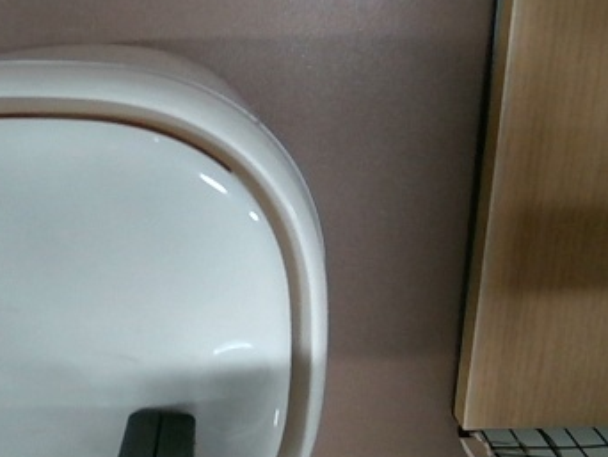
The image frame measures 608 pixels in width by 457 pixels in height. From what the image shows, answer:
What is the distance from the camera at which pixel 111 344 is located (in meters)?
0.148

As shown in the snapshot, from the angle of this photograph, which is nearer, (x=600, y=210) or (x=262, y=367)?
(x=262, y=367)

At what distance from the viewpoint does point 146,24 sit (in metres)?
0.260

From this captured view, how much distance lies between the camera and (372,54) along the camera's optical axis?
277 mm

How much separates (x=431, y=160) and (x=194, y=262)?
17.3cm

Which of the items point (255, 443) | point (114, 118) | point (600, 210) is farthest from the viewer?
point (600, 210)

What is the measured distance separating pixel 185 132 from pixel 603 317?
23.5 centimetres

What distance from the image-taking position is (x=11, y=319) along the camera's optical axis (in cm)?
14.4

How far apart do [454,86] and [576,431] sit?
16.7 cm

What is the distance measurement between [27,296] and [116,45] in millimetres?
146

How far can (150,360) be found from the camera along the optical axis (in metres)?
0.150

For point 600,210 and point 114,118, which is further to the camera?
point 600,210

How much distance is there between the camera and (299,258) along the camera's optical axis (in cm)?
15.0

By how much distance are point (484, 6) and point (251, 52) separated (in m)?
0.093

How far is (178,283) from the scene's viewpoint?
145 mm

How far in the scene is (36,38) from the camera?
0.255 meters

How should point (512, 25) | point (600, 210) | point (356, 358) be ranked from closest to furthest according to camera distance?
point (512, 25), point (600, 210), point (356, 358)

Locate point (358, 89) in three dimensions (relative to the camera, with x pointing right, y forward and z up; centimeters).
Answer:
(2.1, 28.1, 5.6)

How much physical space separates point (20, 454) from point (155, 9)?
17.3cm

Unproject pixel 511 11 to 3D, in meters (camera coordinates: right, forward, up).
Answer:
(0.075, 0.261, 0.080)

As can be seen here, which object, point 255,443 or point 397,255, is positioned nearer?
point 255,443

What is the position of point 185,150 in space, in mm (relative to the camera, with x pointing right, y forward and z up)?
(-24, 137, 16)

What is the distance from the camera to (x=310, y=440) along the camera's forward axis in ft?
0.531
